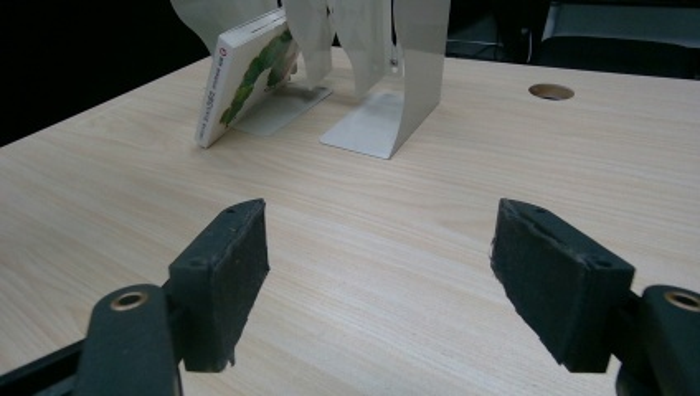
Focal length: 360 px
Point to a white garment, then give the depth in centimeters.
No white garment in view, so I can't say.

Work out how far the book is from the camera's viewpoint. Answer in a sentence.
Along the camera's viewing axis, the book is 36.4 centimeters out.

